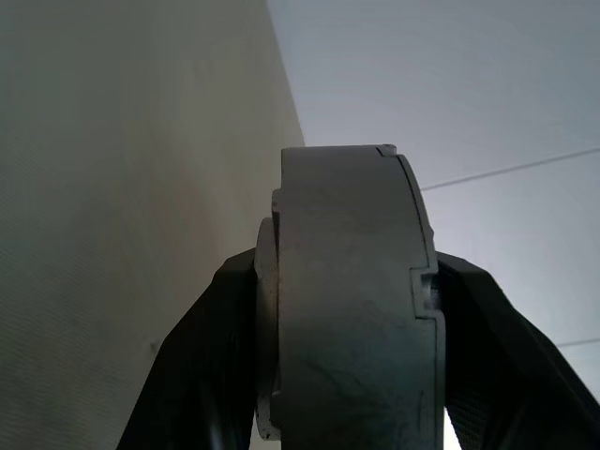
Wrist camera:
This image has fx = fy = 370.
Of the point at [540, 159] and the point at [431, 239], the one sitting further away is the point at [540, 159].
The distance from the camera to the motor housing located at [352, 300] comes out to 6.8 cm.
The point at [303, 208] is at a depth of 7.6 cm.
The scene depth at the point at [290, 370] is 6.4 cm.
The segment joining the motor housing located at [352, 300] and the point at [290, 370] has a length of 1.7 cm.
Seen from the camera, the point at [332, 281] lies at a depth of 6.9 cm.
